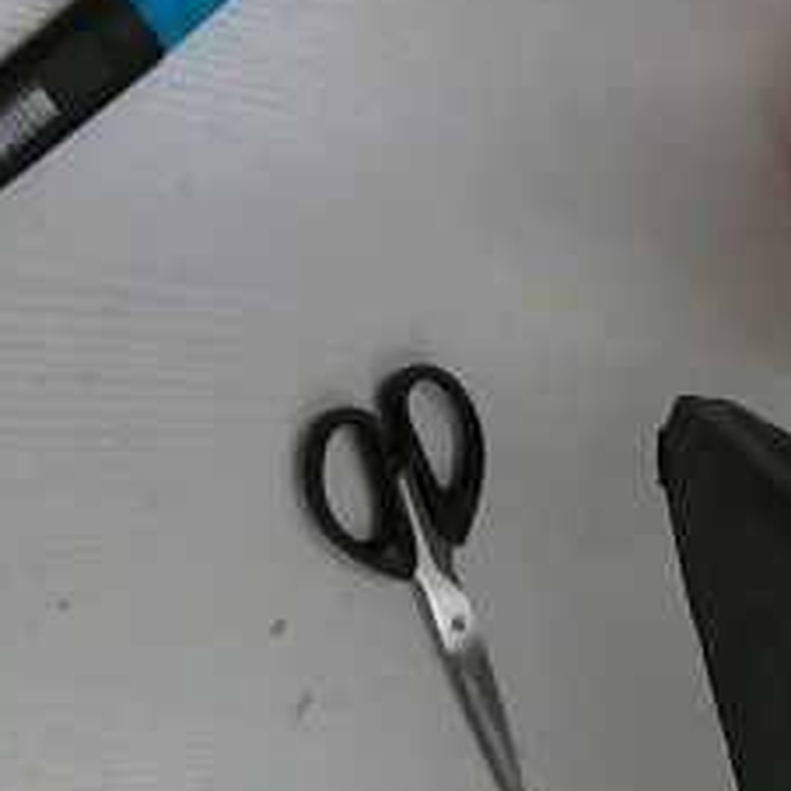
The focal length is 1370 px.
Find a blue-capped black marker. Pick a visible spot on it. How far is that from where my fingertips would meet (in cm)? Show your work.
Where the fingertips would meet: at (253, 425), depth ~ 14.9 cm
Blue-capped black marker: at (152, 1), depth ~ 37.2 cm
Ahead = object depth - fingertip depth = 37.2 - 14.9 = 22.3 cm
Right of the fingertips ~ -3.6 cm
Down from the fingertips ~ -9.0 cm
Straight-line distance = sqrt(ahead**2 + right**2 + down**2) = sqrt(22.3**2 + (-3.6)**2 + (-9.0)**2) = 24.3 cm
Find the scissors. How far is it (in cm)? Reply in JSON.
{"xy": [425, 516], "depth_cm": 43.4}
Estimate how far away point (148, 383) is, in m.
0.391
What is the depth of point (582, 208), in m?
0.473
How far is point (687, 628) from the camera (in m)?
0.503
